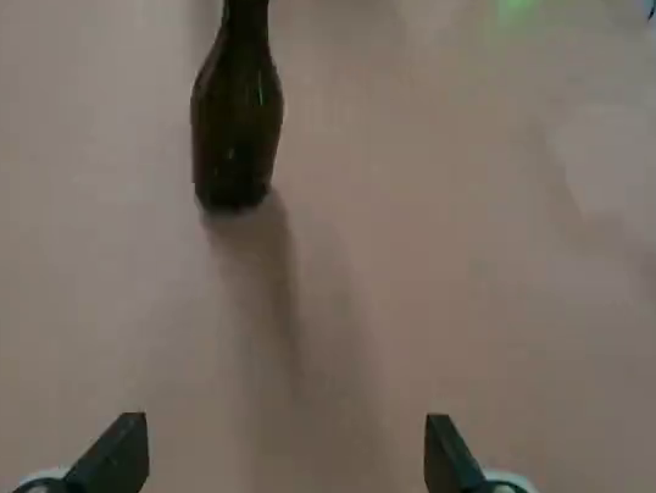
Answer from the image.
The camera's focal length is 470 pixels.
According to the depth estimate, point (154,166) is 528mm from the camera.
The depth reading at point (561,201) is 640mm.
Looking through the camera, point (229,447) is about 420mm away.
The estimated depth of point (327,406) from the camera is 455mm.
